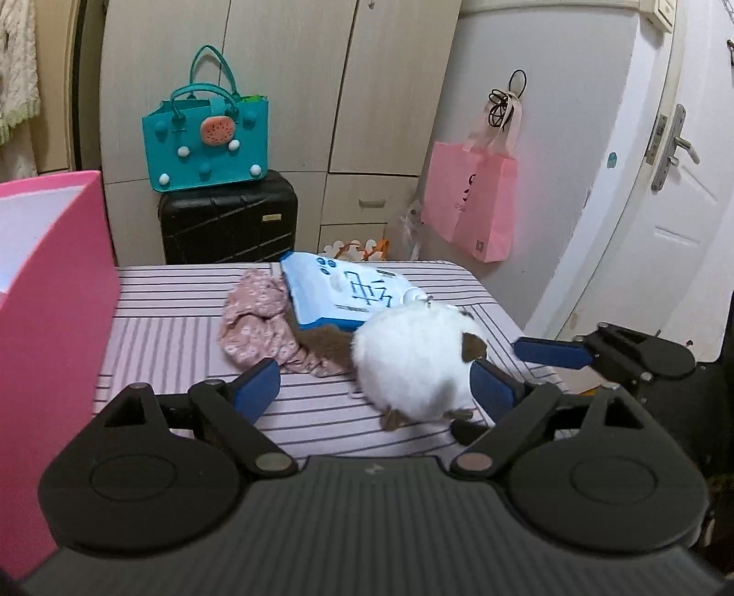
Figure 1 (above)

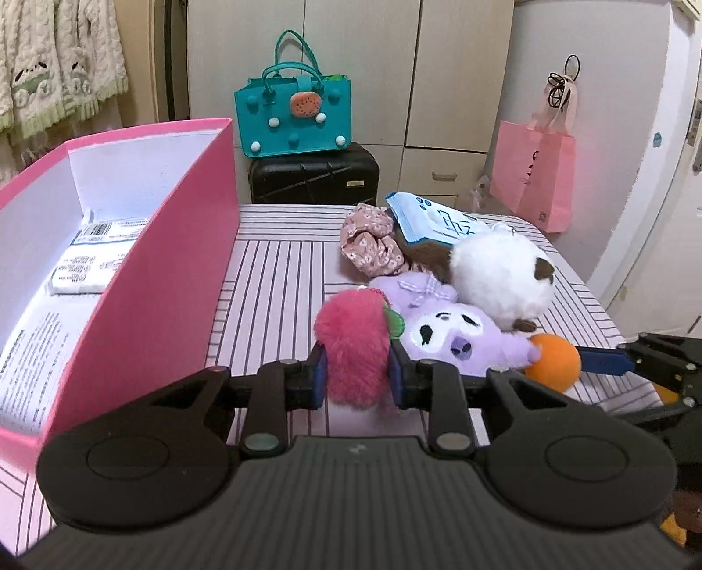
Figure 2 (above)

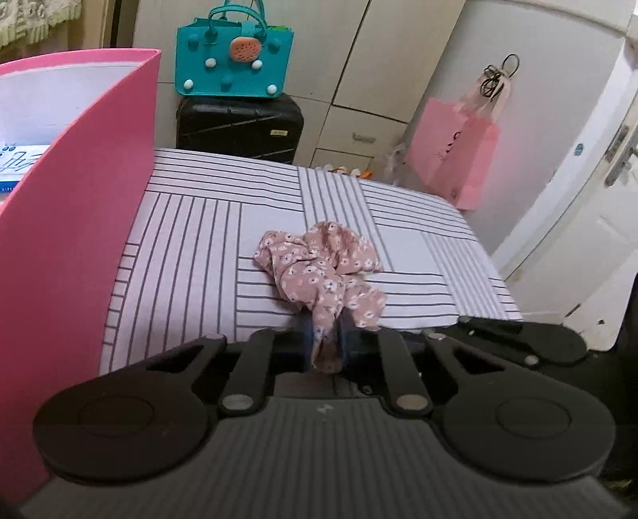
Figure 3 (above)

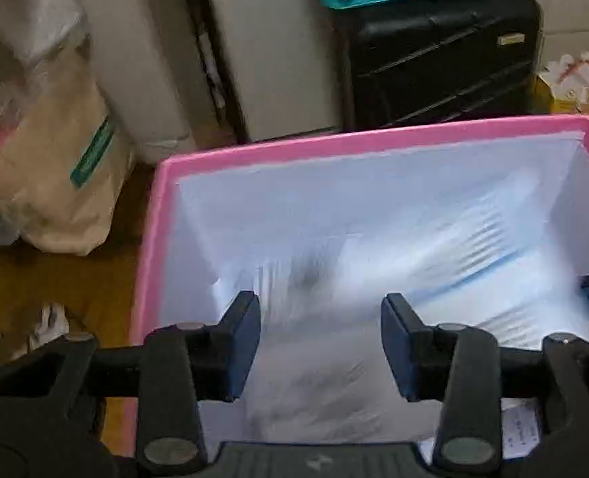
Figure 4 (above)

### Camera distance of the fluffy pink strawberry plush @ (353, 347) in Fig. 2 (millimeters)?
approximately 138 millimeters

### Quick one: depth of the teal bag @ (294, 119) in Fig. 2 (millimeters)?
approximately 775 millimeters

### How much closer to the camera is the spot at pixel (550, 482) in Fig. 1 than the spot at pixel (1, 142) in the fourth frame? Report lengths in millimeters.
778 millimeters

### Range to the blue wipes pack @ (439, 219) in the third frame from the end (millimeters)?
approximately 295 millimeters

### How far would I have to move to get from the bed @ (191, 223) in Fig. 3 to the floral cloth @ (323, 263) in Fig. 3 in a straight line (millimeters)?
approximately 107 millimeters

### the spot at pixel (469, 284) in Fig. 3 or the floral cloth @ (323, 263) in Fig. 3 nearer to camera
the floral cloth @ (323, 263) in Fig. 3

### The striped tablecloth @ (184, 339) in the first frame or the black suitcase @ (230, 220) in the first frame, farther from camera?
the black suitcase

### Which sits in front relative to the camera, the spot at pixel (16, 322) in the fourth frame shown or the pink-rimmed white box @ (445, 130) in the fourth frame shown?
the pink-rimmed white box @ (445, 130) in the fourth frame shown

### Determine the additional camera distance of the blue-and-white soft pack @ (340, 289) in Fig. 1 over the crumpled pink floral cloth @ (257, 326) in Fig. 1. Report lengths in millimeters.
approximately 45 millimeters

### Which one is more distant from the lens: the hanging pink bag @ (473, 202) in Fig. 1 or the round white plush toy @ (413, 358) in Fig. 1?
the hanging pink bag

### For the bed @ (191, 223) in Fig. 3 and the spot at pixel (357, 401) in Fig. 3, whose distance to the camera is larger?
the bed @ (191, 223) in Fig. 3

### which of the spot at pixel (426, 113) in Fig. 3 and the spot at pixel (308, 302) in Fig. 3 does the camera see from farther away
the spot at pixel (426, 113) in Fig. 3

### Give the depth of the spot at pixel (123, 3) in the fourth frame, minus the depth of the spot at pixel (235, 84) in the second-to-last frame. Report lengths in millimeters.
272 millimeters

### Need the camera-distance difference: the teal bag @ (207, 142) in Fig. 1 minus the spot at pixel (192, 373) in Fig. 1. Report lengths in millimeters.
approximately 451 millimeters

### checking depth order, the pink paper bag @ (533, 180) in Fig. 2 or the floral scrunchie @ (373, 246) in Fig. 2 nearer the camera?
the floral scrunchie

